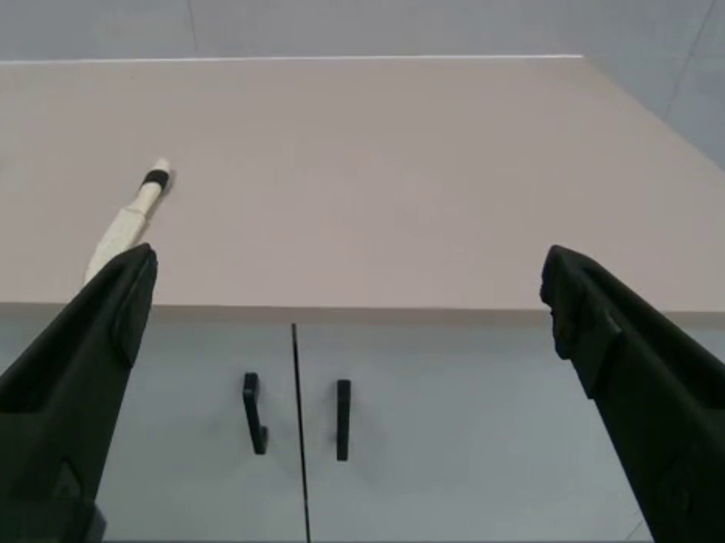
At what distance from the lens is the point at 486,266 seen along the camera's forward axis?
0.403 meters

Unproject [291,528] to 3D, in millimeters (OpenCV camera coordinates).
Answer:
(-88, 316, 619)

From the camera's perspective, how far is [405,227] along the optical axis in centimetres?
43.9

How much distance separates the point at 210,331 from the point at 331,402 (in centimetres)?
12.6

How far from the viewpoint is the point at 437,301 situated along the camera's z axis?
372 millimetres

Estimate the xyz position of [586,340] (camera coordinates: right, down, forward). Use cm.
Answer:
(4.6, 1.4, 10.9)

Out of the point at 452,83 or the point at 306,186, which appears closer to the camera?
the point at 306,186

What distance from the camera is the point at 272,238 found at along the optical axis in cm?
42.0

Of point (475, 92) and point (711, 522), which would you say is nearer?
point (711, 522)

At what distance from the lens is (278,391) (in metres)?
0.436

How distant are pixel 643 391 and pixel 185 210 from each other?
420 millimetres

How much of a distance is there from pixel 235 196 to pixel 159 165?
94mm

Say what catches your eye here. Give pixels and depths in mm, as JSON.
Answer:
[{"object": "white cabinet doors", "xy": [475, 428], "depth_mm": 465}]

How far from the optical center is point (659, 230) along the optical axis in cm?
45.1

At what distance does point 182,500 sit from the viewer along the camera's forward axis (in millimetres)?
576

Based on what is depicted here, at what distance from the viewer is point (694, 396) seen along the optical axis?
0.085 meters

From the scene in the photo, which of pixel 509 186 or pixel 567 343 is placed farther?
pixel 509 186

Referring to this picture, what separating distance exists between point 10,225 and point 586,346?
47.8 cm
